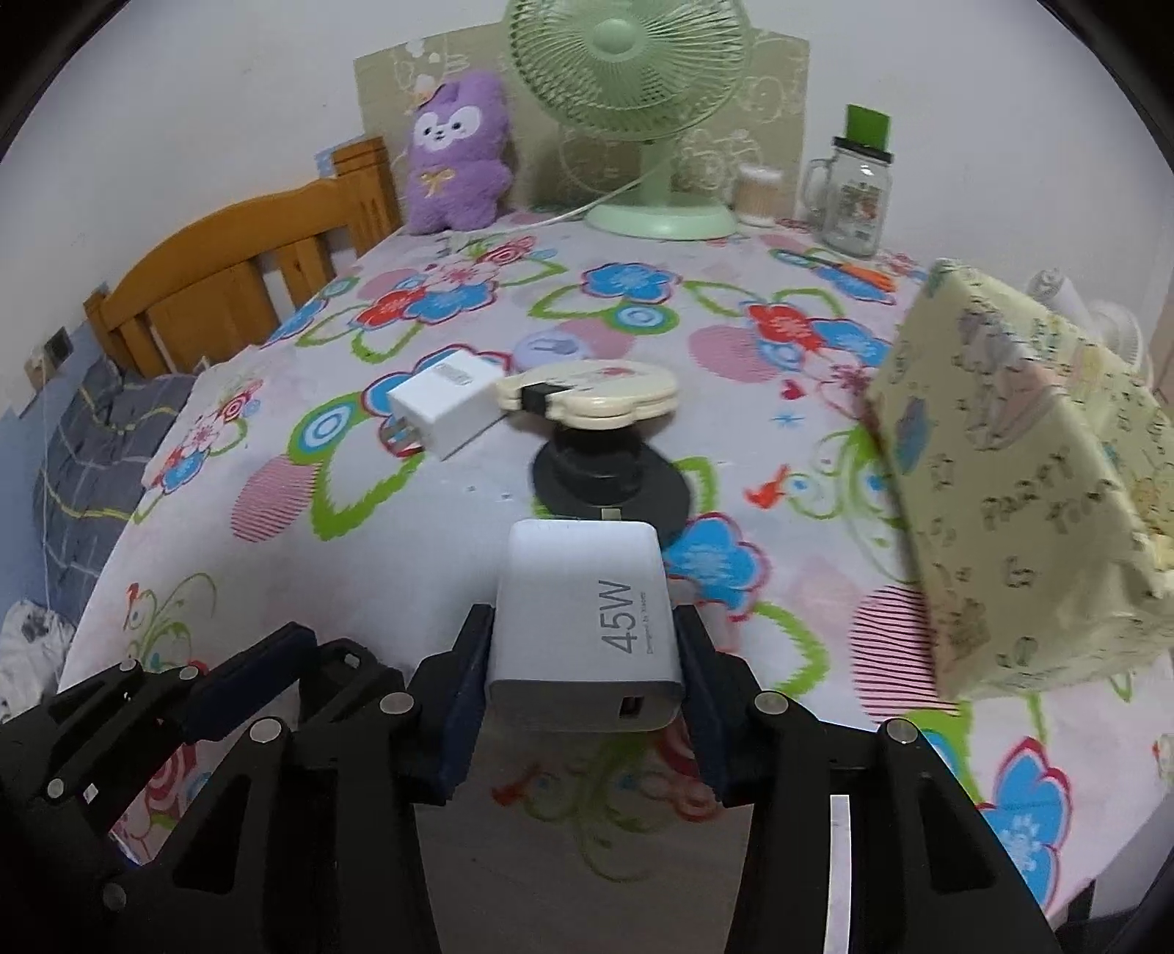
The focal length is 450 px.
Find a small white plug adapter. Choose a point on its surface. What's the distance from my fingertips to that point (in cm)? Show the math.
Where the fingertips would meet: at (587, 627), depth ≈ 12.9 cm
Small white plug adapter: at (585, 641), depth ≈ 10.1 cm
Ahead = object depth − fingertip depth = 10.1 − 12.9 = -2.8 cm
Right of the fingertips ≈ -0.1 cm
Down from the fingertips ≈ -0.5 cm
Distance = √(ahead² + right² + down²) = √((-2.8)² + (-0.1)² + (-0.5)²) = 2.8 cm
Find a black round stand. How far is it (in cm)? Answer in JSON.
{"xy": [588, 475], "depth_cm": 16.8}
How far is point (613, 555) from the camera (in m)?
0.12
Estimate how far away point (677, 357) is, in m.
0.24
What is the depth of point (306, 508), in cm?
18.3
